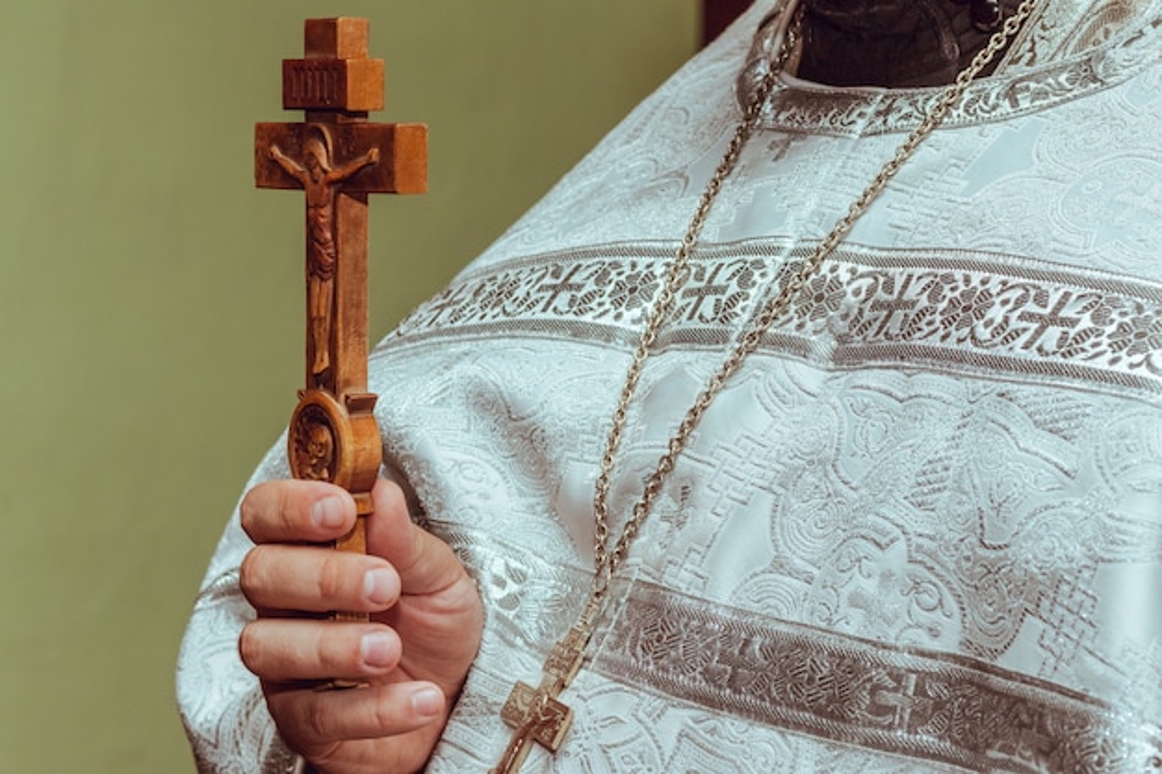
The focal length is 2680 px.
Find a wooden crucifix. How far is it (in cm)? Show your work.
Position in the image: (338, 242)
Edge pixels: (338, 19), (338, 615)
Size in the image = 615 − 19 = 596 px
True size ≈ 18.7 cm
Depth = focal length × true size / size in the image = 2680 × 18.7 / 596 = 84.1 cm
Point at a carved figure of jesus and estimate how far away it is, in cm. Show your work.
Position in the image: (320, 231)
Edge pixels: (320, 127), (320, 375)
Size in the image = 375 − 127 = 248 px
True size ≈ 7.9 cm
Depth = focal length × true size / size in the image = 2680 × 7.9 / 248 = 85.4 cm
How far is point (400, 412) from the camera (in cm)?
97.9
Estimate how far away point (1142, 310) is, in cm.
82.3
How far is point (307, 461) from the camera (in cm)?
84.7
